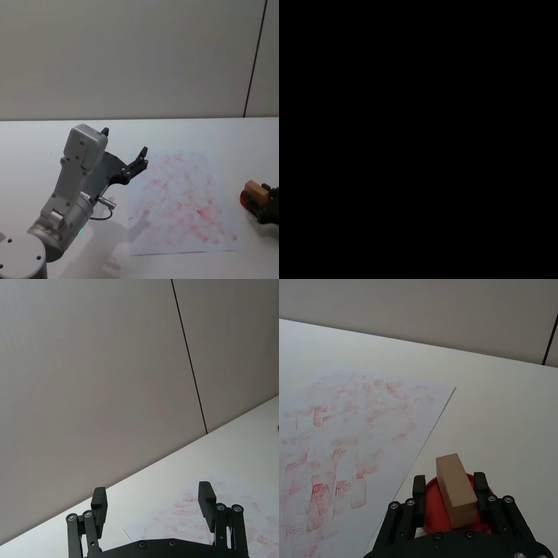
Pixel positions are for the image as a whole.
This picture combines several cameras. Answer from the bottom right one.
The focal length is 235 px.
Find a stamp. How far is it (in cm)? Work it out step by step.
Position in the image: (456, 482)
Opposite edges: (445, 455), (468, 524)
Size in the image = √((468 - 445)² + (524 - 455)²) = 73 px
Actual size ≈ 4.8 cm
Distance from the camera = focal length × actual size / size in the image = 235 × 4.8 / 73 = 15.5 cm
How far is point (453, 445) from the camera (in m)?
0.242
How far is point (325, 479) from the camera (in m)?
0.203
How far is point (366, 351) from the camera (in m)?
0.400
